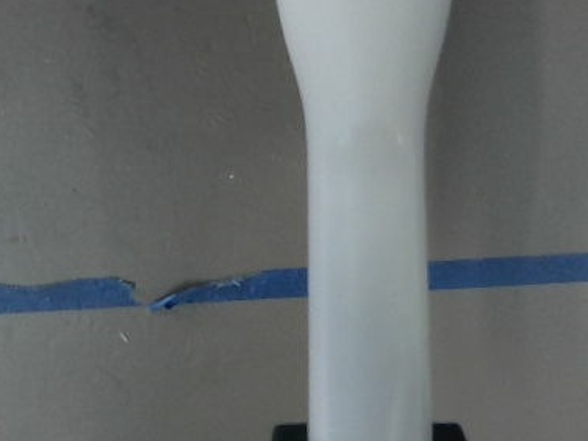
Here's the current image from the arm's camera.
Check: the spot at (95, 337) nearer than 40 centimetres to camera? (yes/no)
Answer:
Yes
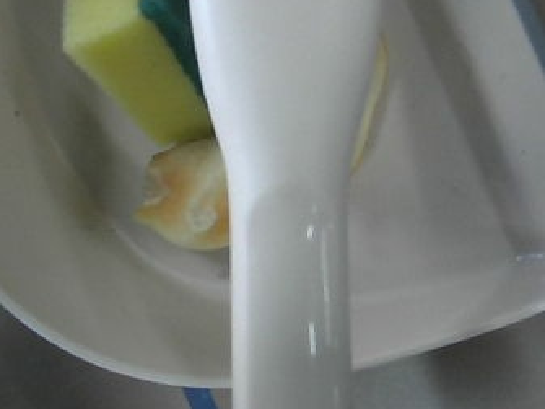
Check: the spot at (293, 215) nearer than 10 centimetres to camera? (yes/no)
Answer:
No
